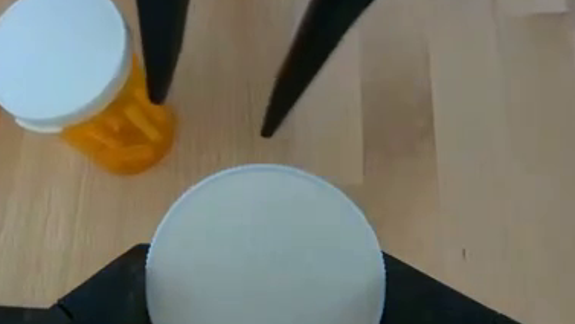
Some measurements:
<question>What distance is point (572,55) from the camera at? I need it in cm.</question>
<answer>Around 36.7cm.</answer>
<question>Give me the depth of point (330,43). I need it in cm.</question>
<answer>The depth is 15.5cm.</answer>
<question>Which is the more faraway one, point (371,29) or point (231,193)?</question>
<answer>Point (371,29) is the farther one.</answer>
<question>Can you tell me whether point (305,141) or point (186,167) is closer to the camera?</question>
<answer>I'd say point (186,167).</answer>
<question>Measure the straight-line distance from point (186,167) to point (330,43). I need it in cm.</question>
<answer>~8.1cm</answer>
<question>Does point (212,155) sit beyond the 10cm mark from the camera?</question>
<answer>yep</answer>
